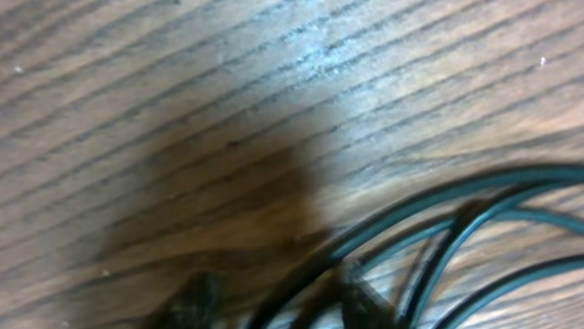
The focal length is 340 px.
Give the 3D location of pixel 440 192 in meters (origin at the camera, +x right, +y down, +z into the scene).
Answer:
(0.043, 0.008, 0.100)

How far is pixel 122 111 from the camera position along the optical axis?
0.091m

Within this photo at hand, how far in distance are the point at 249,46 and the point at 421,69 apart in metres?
0.048

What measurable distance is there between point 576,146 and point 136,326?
14.1cm

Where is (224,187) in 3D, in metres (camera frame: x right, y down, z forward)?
(-0.019, 0.006, 0.096)

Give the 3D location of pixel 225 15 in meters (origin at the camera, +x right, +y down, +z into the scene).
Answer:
(-0.018, -0.040, 0.091)

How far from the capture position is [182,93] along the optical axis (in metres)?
0.092

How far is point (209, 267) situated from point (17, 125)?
0.216 ft

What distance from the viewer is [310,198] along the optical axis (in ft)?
0.321

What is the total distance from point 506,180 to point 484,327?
0.153 ft

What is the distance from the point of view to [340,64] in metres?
0.095

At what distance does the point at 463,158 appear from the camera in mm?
100

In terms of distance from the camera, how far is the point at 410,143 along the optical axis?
0.098 meters

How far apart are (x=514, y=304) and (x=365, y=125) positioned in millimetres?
74

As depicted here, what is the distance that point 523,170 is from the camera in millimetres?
101

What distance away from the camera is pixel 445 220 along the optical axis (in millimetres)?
102

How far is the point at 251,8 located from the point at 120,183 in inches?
2.36

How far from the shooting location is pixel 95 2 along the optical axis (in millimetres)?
88
